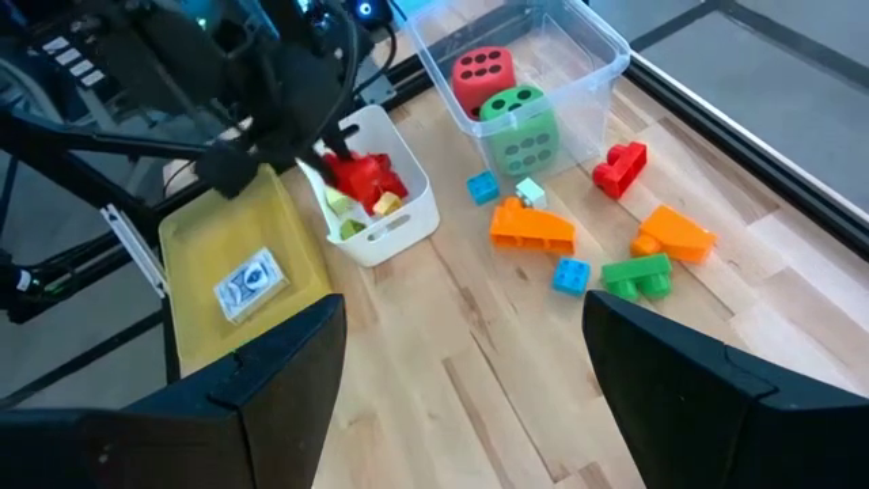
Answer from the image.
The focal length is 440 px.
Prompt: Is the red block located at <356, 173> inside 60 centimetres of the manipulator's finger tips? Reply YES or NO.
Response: YES

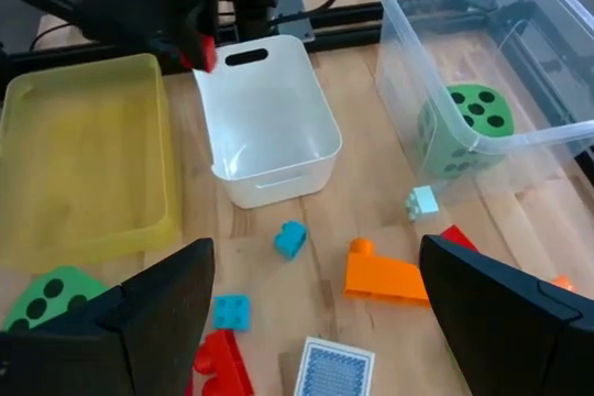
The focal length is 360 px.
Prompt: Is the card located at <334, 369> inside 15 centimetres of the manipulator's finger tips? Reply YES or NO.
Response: NO

